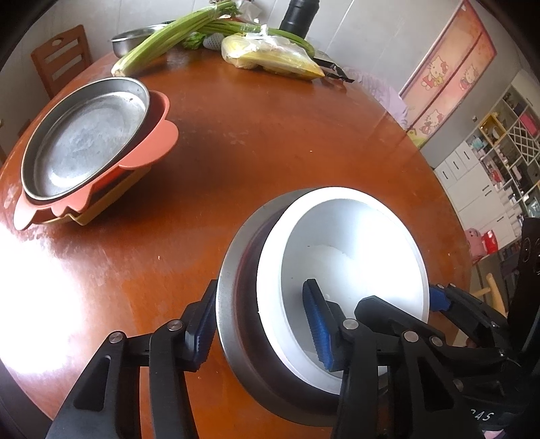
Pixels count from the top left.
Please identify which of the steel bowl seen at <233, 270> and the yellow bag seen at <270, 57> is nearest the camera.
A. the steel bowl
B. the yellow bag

A

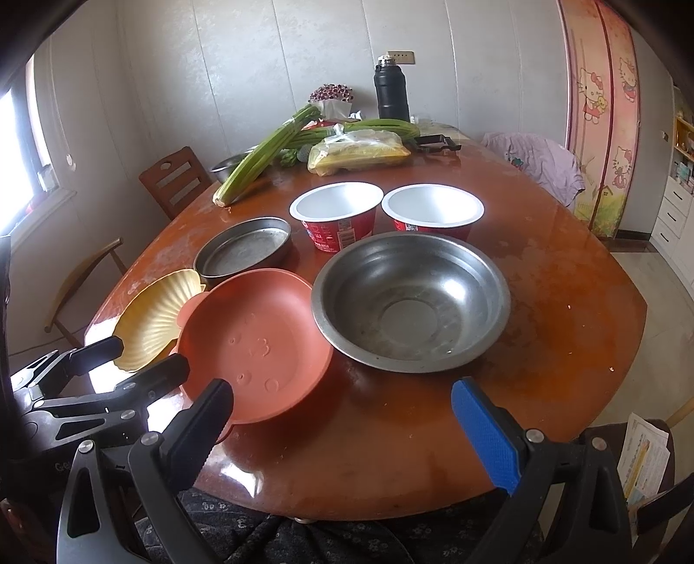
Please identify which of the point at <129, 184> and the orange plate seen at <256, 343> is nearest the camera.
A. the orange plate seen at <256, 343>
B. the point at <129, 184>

A

